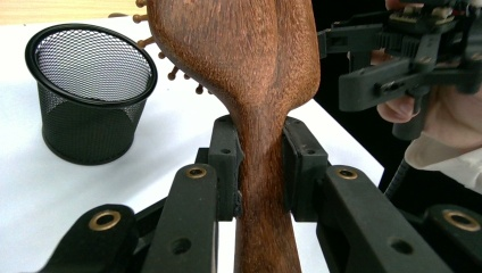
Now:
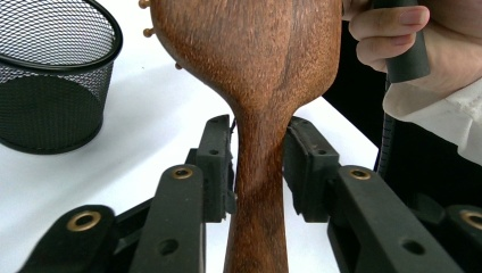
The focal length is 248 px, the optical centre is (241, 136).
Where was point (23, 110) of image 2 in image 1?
[78, 132]
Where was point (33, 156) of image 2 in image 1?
[80, 166]
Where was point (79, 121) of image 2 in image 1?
[117, 140]
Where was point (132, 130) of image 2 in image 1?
[157, 146]
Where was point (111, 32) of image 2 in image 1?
[147, 70]
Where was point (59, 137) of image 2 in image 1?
[101, 152]
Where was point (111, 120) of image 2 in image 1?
[141, 137]
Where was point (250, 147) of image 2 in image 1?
moved
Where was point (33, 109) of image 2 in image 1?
[86, 132]
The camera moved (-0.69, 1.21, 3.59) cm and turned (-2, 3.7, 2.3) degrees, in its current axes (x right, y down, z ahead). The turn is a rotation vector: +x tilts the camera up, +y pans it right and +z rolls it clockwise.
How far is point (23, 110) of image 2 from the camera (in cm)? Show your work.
Same point in image 1: (78, 132)
Lens distortion: small
With the camera's turn undone = (78, 132) rotated by (2, -3.7, -2.3) degrees = (54, 130)
Shift in x = 54 - 23 = 31 px
Pixels from centre = 54 - 241 = -187 px
Depth = (focal length × move right - pixels from centre × move ahead) / shift = (248 × (-0.69) - (-187) × 3.59) / 31 = (-171.12 - (-671.33)) / 31 = 500.21 / 31 = 16.1 cm
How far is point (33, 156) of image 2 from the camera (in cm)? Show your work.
Same point in image 1: (80, 166)
Lens distortion: small
With the camera's turn undone = (80, 166) rotated by (2, -3.7, -2.3) degrees = (58, 165)
Shift in x = 58 - 33 = 25 px
Pixels from centre = 58 - 241 = -183 px
Depth = (focal length × move right - pixels from centre × move ahead) / shift = (248 × (-0.69) - (-183) × 3.59) / 25 = (-171.12 - (-656.97)) / 25 = 485.85 / 25 = 19.4 cm
